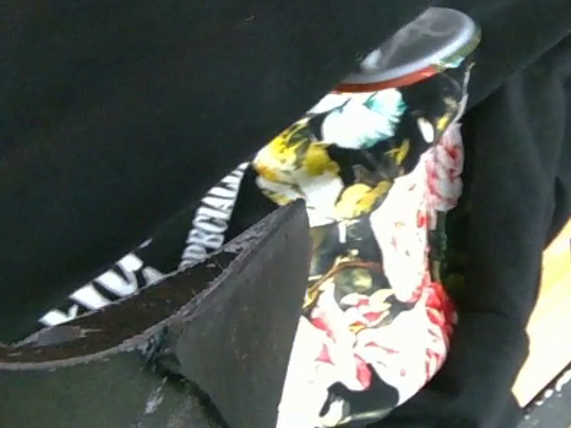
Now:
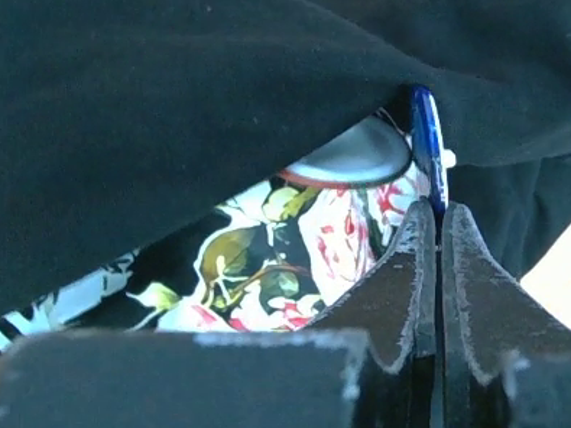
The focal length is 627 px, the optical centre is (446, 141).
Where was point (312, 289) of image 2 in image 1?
[384, 283]
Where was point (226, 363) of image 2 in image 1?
on the gripper
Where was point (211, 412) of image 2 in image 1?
on the gripper
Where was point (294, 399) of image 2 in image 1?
on the gripper
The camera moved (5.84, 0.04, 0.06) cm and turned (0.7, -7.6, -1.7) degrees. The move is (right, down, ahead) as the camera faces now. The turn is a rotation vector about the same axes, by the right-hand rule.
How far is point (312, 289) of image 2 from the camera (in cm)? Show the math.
Same point in image 1: (384, 283)
Lens distortion: small
Corrected for the turn = (384, 283) rotated by (-0.7, 7.6, 1.7) degrees = (463, 290)
Disparity in x = 463 - 312 = 151 px
Pixels from centre = 463 - 446 = 17 px
Depth = (focal length * move right - pixels from centre * move ahead) / disparity = (627 * 5.84 - 17 * 0.06) / 151 = (3661.68 - 1.02) / 151 = 3660.66 / 151 = 24.2 cm
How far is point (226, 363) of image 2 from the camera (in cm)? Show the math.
Same point in image 1: it moves with the camera, so can't triangulate
Estimated depth ~ 3.3 cm
